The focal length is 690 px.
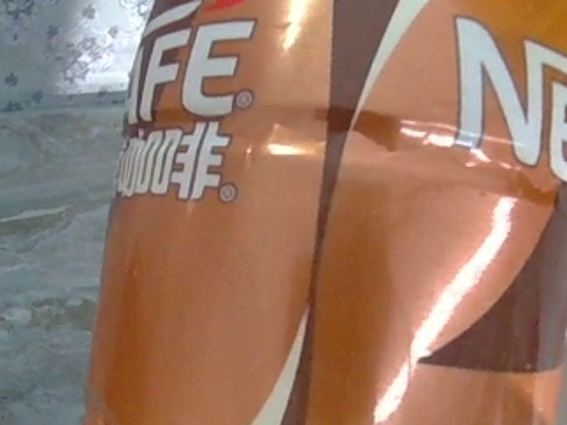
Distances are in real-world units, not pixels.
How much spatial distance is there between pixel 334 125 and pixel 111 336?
0.031 meters

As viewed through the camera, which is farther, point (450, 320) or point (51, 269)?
point (51, 269)

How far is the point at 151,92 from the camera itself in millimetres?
73

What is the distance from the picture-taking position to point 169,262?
66 mm

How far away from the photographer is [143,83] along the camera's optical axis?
75 mm

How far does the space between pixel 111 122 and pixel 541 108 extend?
23.12 inches

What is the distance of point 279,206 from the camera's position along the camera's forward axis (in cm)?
6.3

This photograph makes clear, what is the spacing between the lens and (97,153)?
0.588 m

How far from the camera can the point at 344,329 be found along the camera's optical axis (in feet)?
0.203

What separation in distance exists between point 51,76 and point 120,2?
8.8 centimetres

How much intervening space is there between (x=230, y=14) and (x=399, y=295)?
0.032 meters

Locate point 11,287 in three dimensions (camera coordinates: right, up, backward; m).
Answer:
(-0.183, -0.050, -0.460)

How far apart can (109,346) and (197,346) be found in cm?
1.2

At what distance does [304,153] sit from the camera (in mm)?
63

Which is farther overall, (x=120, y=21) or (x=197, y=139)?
(x=120, y=21)

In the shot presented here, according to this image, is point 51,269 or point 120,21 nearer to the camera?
point 51,269

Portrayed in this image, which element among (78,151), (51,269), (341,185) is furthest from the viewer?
(78,151)

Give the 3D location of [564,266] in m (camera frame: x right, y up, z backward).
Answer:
(0.029, -0.006, -0.072)

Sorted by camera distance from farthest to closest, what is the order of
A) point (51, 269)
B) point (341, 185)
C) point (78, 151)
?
point (78, 151)
point (51, 269)
point (341, 185)

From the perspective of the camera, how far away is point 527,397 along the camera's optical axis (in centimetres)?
6.8

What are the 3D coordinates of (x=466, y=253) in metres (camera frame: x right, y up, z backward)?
(0.017, -0.004, -0.065)

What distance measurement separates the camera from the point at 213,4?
0.228 ft

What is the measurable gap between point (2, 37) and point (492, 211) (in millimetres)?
565
